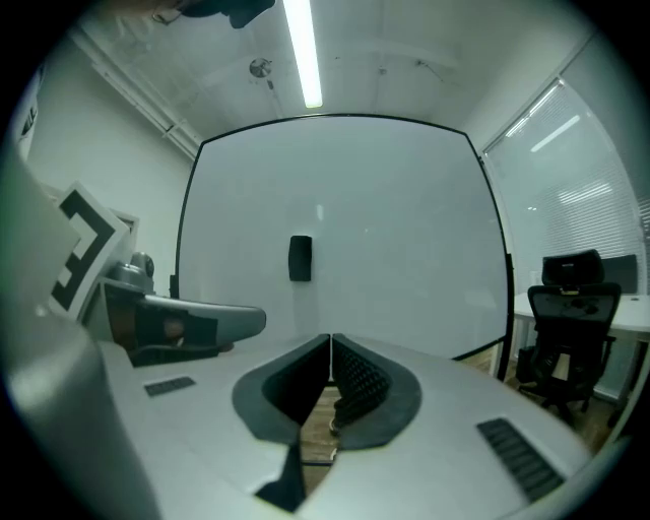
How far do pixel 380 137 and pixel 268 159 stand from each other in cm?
38.6

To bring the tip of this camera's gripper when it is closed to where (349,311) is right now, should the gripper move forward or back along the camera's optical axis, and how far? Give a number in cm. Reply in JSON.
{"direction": "forward", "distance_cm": 26.1}

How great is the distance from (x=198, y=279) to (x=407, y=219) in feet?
2.13

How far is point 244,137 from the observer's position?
0.45 meters

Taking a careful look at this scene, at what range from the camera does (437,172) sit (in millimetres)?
415

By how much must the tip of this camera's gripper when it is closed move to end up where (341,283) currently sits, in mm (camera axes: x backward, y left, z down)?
(-269, -41, 11)

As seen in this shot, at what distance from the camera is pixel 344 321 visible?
1.194ft

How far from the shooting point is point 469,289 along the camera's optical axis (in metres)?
0.36

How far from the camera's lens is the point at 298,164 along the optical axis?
0.42 meters

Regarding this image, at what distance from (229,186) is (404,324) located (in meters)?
0.67

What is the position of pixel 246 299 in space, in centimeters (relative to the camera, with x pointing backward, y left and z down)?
(-37.9, 22.1, 11.1)

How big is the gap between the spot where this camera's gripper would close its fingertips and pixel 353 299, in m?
0.28

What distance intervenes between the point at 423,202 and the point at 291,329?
0.51m

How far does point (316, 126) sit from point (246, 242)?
464 mm

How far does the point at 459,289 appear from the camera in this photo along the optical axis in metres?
0.37

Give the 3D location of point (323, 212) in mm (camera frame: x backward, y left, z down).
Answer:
(-402, 13, -122)

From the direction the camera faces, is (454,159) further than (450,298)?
Yes

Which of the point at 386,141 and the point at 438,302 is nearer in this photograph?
the point at 438,302

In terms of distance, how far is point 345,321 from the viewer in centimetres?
36.4

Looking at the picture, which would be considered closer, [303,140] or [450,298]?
[450,298]

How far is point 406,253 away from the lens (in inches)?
15.08

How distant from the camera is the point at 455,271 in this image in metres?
0.37

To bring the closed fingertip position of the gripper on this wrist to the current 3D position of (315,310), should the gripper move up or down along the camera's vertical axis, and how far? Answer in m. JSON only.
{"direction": "down", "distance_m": 0.077}

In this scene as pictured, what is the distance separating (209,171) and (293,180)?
347 mm

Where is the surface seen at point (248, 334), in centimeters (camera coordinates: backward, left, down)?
(-9.8, 5.8, 5.6)
